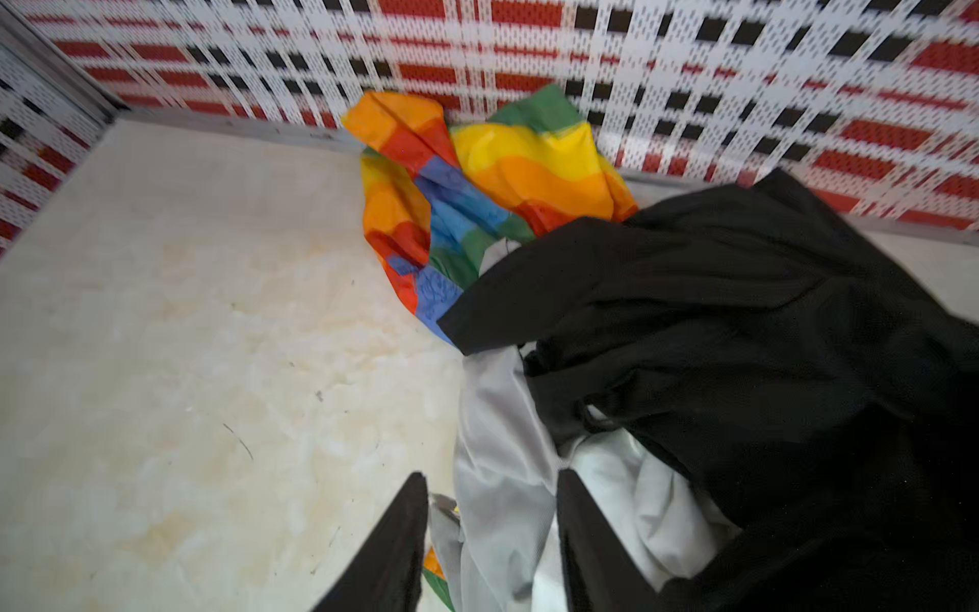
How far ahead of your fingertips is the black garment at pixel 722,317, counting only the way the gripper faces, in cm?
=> Approximately 9.6cm.
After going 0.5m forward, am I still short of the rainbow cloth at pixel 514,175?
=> Nope.
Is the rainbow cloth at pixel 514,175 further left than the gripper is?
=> Nope.
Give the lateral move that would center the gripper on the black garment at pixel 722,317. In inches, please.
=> Right: 4.8in.
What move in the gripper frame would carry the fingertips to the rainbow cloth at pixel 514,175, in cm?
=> Right: 2.6cm, then up: 3.3cm, then forward: 32.5cm.
